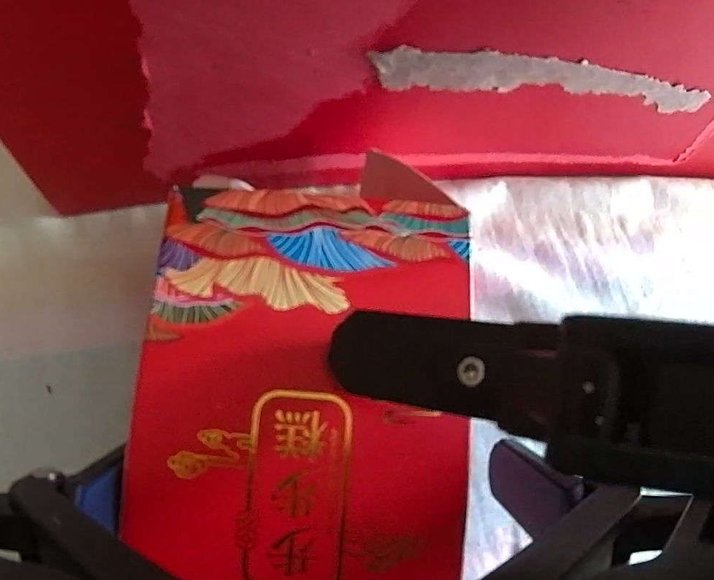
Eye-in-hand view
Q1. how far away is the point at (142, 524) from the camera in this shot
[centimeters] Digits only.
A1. 10.5

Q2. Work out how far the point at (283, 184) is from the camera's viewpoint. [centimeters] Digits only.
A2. 17.9

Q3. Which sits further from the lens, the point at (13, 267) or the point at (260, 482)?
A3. point at (13, 267)

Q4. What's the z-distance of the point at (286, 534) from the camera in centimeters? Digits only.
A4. 10.7

